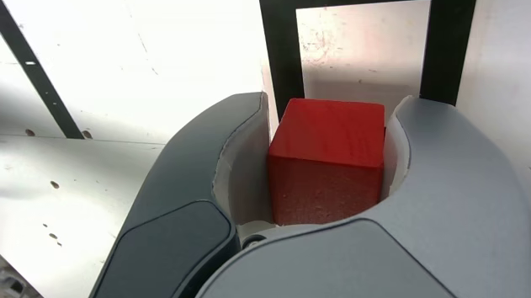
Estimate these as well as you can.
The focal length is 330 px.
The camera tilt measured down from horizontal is 47°.
